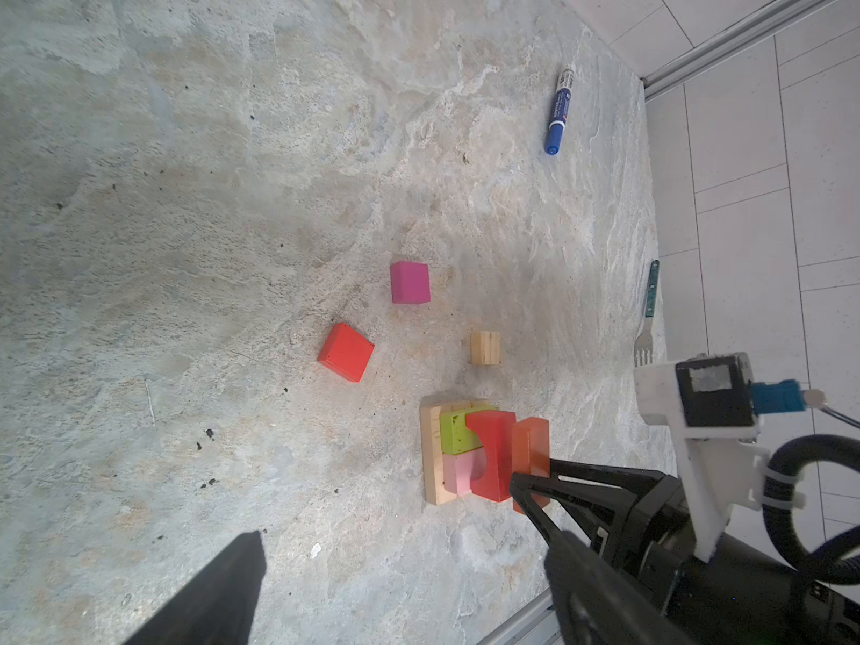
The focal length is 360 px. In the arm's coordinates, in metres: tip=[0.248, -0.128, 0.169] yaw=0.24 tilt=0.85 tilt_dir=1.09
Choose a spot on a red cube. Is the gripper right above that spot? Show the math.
Red cube: pixel (346, 350)
Spot straight below the gripper: (241, 464)
Gap right in the picture ~ 0.062 m
Gap up in the picture ~ 0.067 m
Picture right, in the arm's axes = (cos(yaw), sin(yaw)) = (cos(0.24), sin(0.24)) = (0.971, 0.238)
Picture up, in the arm's axes = (-sin(yaw), cos(yaw)) = (-0.238, 0.971)
Move = gap right * picture right + gap up * picture up = 0.062 * (0.971, 0.238) + 0.067 * (-0.238, 0.971) = (0.044, 0.080) m
New position = tip + move = (0.248, -0.128) + (0.044, 0.080) = (0.292, -0.048) m
Distance to move = sqrt(0.044**2 + 0.080**2) = 0.091 m
Lined up (within 0.02 m)? 0.091 >= 0.02, so no
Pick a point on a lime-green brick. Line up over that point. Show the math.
Lime-green brick: pixel (461, 439)
Spot straight below the gripper: (241, 464)
Gap right in the picture ~ 0.161 m
Gap up in the picture ~ 0.004 m
Picture right, in the arm's axes = (cos(yaw), sin(yaw)) = (cos(0.24), sin(0.24)) = (0.971, 0.238)
Picture up, in the arm's axes = (-sin(yaw), cos(yaw)) = (-0.238, 0.971)
Move = gap right * picture right + gap up * picture up = 0.161 * (0.971, 0.238) + 0.004 * (-0.238, 0.971) = (0.155, 0.042) m
New position = tip + move = (0.248, -0.128) + (0.155, 0.042) = (0.403, -0.086) m
Distance to move = sqrt(0.155**2 + 0.042**2) = 0.161 m
Lined up before the move (within 0.02 m)? 0.161 >= 0.02, so no
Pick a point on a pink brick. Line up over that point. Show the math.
Pink brick: pixel (411, 283)
Spot straight below the gripper: (241, 464)
Gap right in the picture ~ 0.118 m
Gap up in the picture ~ 0.123 m
Picture right, in the arm's axes = (cos(yaw), sin(yaw)) = (cos(0.24), sin(0.24)) = (0.971, 0.238)
Picture up, in the arm's axes = (-sin(yaw), cos(yaw)) = (-0.238, 0.971)
Move = gap right * picture right + gap up * picture up = 0.118 * (0.971, 0.238) + 0.123 * (-0.238, 0.971) = (0.085, 0.148) m
New position = tip + move = (0.248, -0.128) + (0.085, 0.148) = (0.333, 0.020) m
Distance to move = sqrt(0.085**2 + 0.148**2) = 0.171 m
Lined up before the move (within 0.02 m)? 0.171 >= 0.02, so no
